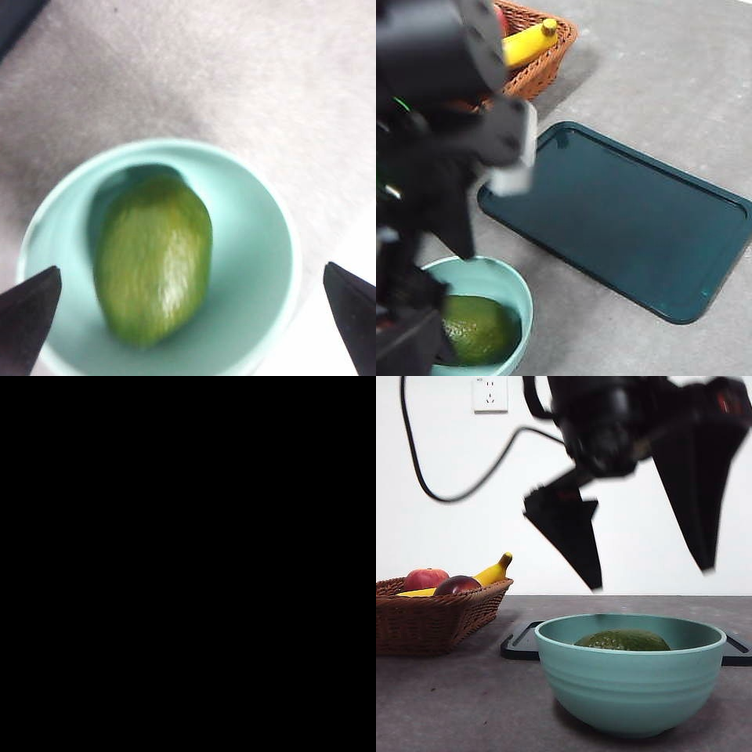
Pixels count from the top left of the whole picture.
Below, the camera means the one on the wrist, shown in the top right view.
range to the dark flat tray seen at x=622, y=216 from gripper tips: 0.394 m
